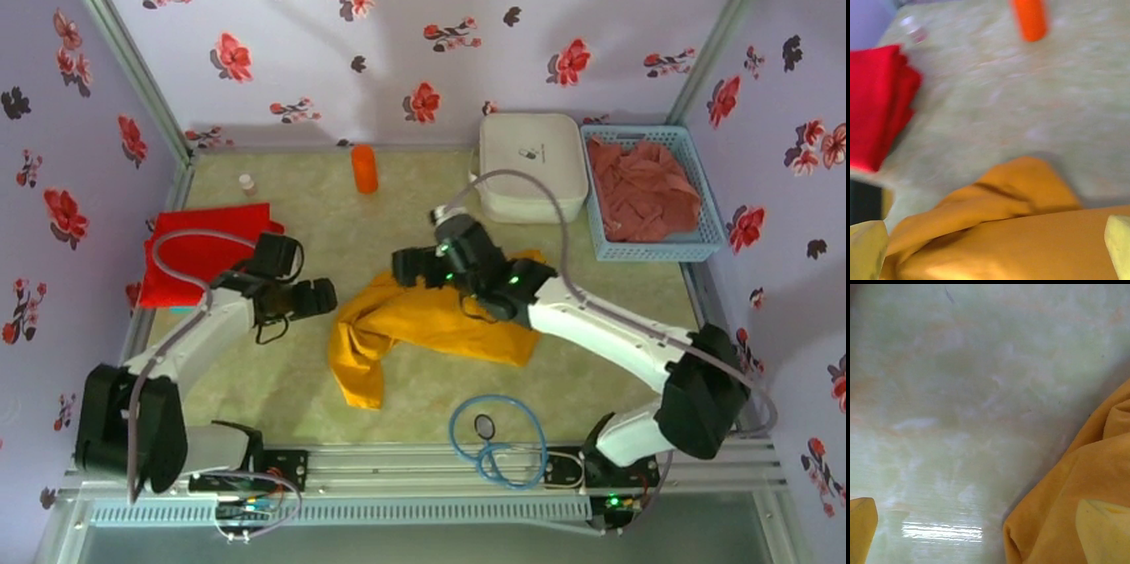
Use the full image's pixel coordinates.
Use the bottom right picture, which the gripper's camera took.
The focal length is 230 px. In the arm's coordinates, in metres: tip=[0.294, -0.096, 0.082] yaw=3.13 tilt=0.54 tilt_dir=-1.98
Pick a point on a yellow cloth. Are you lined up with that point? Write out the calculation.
Yellow cloth: pixel (1101, 459)
Spot straight below the gripper: (955, 464)
Offset right in the picture ≈ 0.085 m
Offset up in the picture ≈ 0.008 m
Picture right, in the arm's axes = (cos(yaw), sin(yaw)) = (cos(3.13), sin(3.13)) = (-1.000, 0.012)
Picture up, in the arm's axes = (-sin(yaw), cos(yaw)) = (-0.012, -1.000)
Move = offset right · picture right + offset up · picture up = 0.085 · (-1.000, 0.012) + 0.008 · (-0.012, -1.000) = (-0.085, -0.007) m
Target = tip + move = (0.294, -0.096) + (-0.085, -0.007) = (0.209, -0.103) m
Length of the move = √((-0.085)² + (-0.007)²) = 0.085 m
Lined up (within 0.02 m)? 0.085 ≥ 0.02, so no
